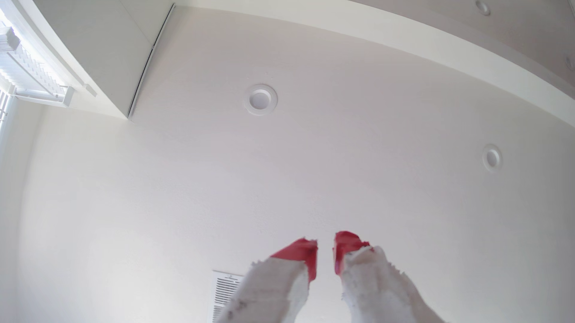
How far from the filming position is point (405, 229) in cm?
71.4

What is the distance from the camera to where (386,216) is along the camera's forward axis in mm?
715

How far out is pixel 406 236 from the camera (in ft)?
2.337
